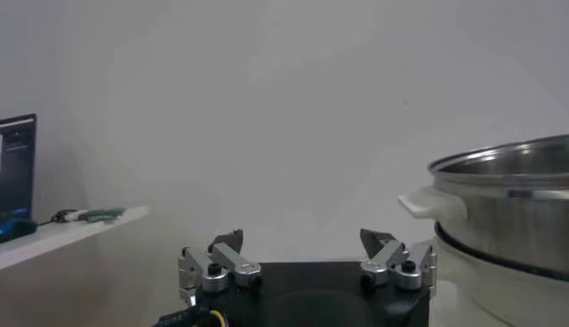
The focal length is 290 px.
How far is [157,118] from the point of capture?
68.9 centimetres

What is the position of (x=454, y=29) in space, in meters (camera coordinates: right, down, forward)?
(0.345, -0.281, 0.596)

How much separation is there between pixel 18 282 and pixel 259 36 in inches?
35.07

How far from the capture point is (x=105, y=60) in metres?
0.70

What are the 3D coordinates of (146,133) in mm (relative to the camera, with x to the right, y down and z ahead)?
(-337, -78, 696)

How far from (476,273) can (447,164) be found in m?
0.16

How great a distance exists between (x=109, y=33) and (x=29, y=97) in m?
0.27

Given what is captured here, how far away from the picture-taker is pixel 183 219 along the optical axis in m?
0.70

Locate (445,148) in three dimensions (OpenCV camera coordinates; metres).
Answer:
(0.337, -0.037, 0.617)

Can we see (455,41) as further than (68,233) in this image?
Yes

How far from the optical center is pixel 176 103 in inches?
26.83

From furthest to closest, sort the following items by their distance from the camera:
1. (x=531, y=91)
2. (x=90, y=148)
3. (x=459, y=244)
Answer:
(x=90, y=148) > (x=531, y=91) > (x=459, y=244)

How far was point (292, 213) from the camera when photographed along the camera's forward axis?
26.34 inches

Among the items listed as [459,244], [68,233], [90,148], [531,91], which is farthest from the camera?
[90,148]

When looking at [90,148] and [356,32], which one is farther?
[90,148]

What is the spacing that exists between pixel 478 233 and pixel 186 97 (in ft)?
2.05

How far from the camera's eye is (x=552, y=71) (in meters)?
0.58

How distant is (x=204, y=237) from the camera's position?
69.9 centimetres

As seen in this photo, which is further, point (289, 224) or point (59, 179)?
point (59, 179)

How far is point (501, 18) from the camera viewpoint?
58.3cm

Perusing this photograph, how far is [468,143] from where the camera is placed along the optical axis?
61.0cm

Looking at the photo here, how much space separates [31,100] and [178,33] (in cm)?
41.9

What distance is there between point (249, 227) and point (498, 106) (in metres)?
0.59
